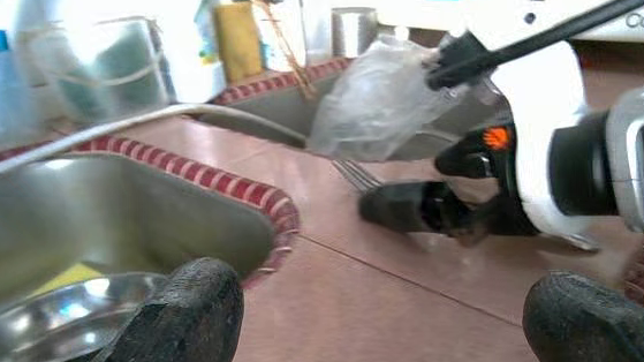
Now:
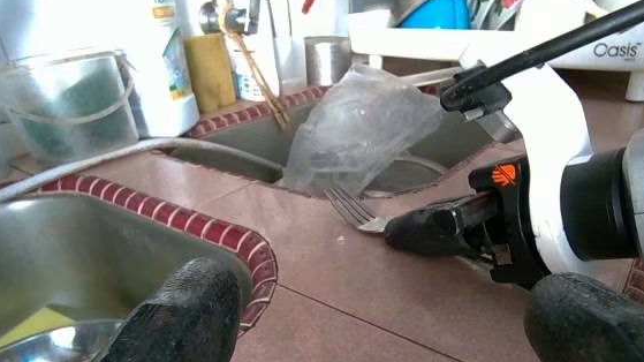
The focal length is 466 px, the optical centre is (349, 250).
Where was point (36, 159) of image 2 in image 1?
[72, 121]
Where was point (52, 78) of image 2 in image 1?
[88, 41]
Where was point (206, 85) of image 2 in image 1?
[234, 54]
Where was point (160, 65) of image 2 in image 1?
[190, 30]
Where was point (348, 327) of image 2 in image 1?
[364, 274]
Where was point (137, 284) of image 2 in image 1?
[165, 241]
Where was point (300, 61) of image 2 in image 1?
[326, 32]
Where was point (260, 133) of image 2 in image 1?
[286, 102]
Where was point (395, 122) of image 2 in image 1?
[419, 94]
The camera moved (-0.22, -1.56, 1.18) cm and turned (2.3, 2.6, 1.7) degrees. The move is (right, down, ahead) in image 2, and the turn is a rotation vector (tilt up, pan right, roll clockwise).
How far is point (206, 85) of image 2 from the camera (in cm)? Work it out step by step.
Same point in image 1: (234, 54)
Lens distortion: small
With the camera's turn undone = (234, 54) rotated by (-2.3, -2.6, -1.7) degrees = (208, 77)
Disparity in y = 77 - 85 = -8 px, too small to triangulate
Depth ≈ 61.3 cm
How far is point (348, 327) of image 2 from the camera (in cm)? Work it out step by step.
Same point in image 1: (364, 274)
Lens distortion: small
With the camera's turn undone = (364, 274) rotated by (-2.3, -2.6, -1.7) degrees = (344, 293)
Disparity in y = 293 - 327 = -34 px
Pixels from centre = 293 - 250 = 43 px
Depth = (focal length * move down - pixels from centre * move ahead) / disparity = (466 * (-1.56) - 43 * 1.18) / (-34) = (-726.96 - 50.74) / (-34) = -777.7 / (-34) = 22.9 cm
